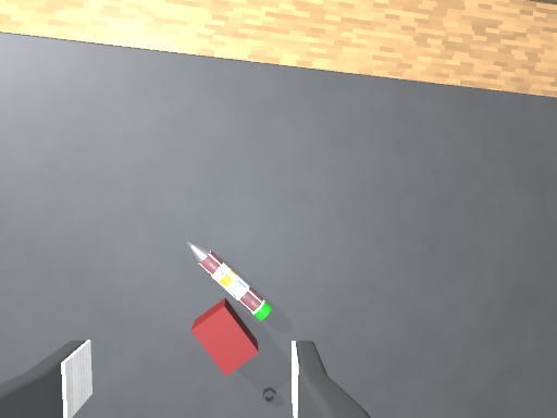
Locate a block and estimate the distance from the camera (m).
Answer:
[225, 336], 0.338 m

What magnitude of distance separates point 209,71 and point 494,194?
0.34 meters

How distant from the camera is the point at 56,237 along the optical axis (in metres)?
0.34

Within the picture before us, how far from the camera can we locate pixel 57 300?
34.6 centimetres

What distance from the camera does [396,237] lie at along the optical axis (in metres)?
0.39

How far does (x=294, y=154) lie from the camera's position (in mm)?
369

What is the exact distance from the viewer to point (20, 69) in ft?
1.10

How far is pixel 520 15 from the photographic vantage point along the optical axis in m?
1.39

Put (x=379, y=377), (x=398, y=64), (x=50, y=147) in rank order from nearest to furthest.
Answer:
1. (x=50, y=147)
2. (x=379, y=377)
3. (x=398, y=64)

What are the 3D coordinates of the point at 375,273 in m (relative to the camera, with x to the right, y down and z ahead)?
(0.107, 0.071, 0.384)

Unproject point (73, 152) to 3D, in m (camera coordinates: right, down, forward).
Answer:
(-0.201, -0.055, 0.343)

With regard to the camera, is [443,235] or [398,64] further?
[398,64]

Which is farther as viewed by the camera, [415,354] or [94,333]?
[415,354]

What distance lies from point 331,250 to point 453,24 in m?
1.38

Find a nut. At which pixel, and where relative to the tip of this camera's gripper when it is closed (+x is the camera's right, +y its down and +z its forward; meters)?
[269,398], offset (0.024, 0.140, 0.235)

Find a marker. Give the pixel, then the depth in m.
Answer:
[231,282], 0.347 m

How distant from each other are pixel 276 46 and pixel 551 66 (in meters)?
1.11

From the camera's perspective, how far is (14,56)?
1.097 feet

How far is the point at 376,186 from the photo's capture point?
38.1 cm

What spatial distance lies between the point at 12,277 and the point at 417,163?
1.411 ft
